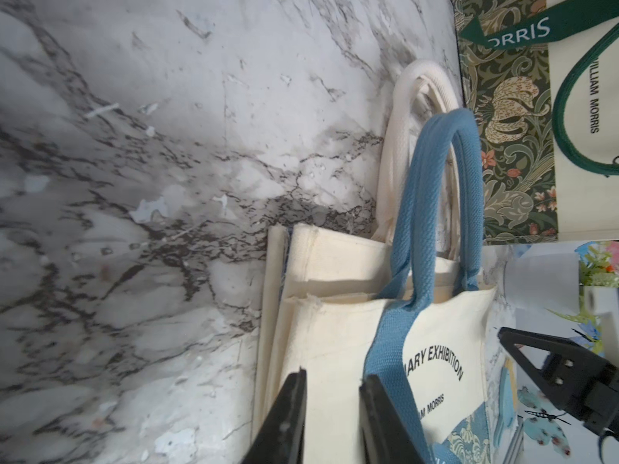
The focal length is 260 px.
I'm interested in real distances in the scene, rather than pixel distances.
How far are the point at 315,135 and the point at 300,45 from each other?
0.166 feet

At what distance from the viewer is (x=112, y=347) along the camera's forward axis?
9.8 cm

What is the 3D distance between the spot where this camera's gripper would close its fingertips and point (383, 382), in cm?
7.5

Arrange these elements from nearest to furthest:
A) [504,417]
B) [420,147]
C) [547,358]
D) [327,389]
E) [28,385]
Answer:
1. [28,385]
2. [327,389]
3. [420,147]
4. [547,358]
5. [504,417]

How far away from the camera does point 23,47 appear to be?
0.088 meters

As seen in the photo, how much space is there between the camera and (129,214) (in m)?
0.104

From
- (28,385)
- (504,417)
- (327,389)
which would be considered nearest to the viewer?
(28,385)

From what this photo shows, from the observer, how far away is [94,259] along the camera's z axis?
9.7 centimetres

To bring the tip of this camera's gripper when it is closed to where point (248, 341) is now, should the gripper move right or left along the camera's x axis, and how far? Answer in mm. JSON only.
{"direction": "left", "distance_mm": 38}

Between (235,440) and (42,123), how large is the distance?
0.138 meters

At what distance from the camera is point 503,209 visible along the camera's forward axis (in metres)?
0.367

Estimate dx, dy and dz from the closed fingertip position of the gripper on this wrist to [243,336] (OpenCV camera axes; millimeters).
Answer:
(-40, -4, 35)

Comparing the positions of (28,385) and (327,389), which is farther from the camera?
(327,389)

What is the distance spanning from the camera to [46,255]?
3.51 inches

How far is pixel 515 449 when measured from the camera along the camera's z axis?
531mm

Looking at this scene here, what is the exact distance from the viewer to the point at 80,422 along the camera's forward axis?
3.63 inches

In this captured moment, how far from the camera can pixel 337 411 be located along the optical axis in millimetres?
137

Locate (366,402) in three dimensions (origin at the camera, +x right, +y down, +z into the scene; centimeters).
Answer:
(1.8, 5.1, 8.0)

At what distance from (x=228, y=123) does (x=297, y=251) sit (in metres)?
0.067

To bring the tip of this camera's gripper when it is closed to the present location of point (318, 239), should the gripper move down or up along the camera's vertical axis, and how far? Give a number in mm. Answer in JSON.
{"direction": "up", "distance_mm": 48}

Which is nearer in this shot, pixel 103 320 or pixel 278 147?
pixel 103 320

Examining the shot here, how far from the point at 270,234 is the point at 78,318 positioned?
78 millimetres

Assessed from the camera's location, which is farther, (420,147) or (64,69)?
(420,147)

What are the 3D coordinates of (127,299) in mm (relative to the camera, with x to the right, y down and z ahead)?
(-67, 24, 102)

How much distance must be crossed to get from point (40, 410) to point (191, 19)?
0.147 meters

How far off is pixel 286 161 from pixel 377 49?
0.143 m

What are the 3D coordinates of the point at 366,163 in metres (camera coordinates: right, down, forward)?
(0.045, -0.050, 0.201)
